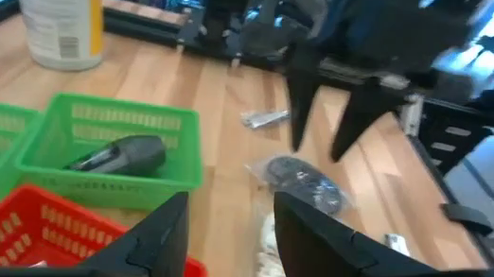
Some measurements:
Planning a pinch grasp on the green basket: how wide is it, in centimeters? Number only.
15.4
